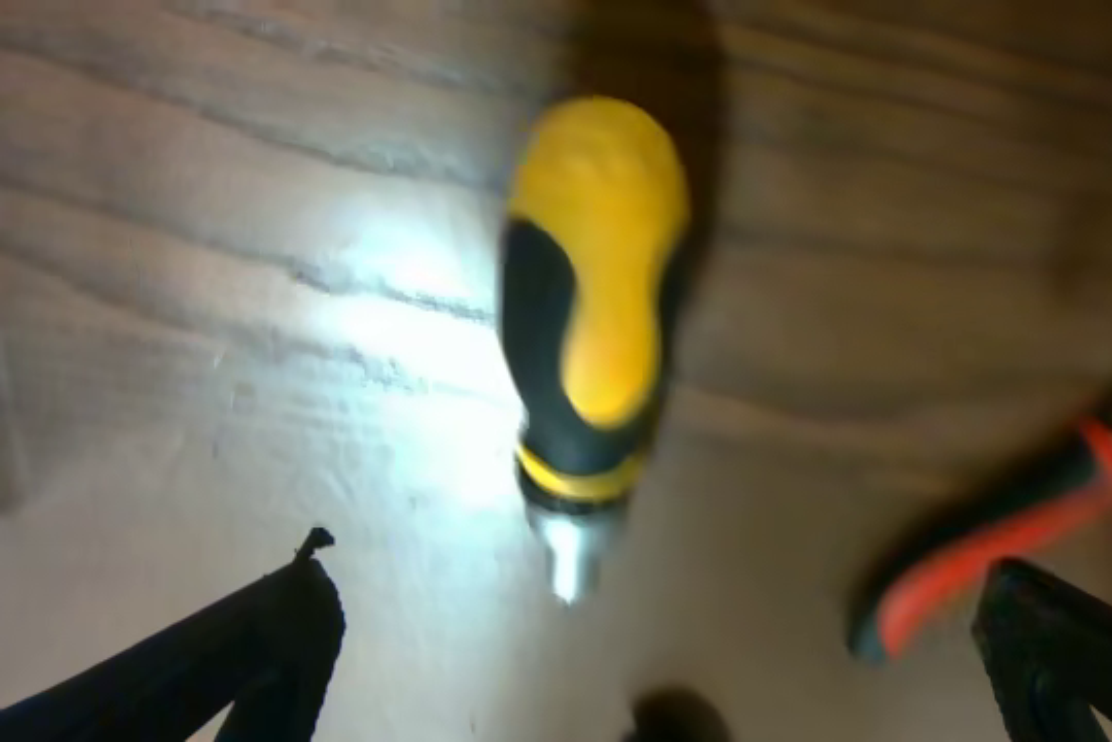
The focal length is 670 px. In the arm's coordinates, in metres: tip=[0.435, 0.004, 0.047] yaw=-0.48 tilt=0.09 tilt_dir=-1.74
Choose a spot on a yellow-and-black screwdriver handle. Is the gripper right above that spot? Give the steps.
Yellow-and-black screwdriver handle: pixel (598, 205)
Going straight down, the gripper lands at: (648, 460)
Gap right in the image ≈ -0.008 m
Gap up in the image ≈ 0.051 m
Image right, in the arm's axes = (cos(yaw), sin(yaw)) = (cos(-0.48), sin(-0.48)) = (0.887, -0.462)
Image up, in the arm's axes = (-sin(yaw), cos(yaw)) = (0.462, 0.887)
Move = gap right * image right + gap up * image up = -0.008 * (0.887, -0.462) + 0.051 * (0.462, 0.887) = (0.016, 0.049) m
Target = tip + move = (0.435, 0.004) + (0.016, 0.049) = (0.451, 0.053) m
Length of the move = sqrt(0.016^2 + 0.049^2) = 0.052 m
Lined up (within 0.02 m)? 0.052 >= 0.02, so no
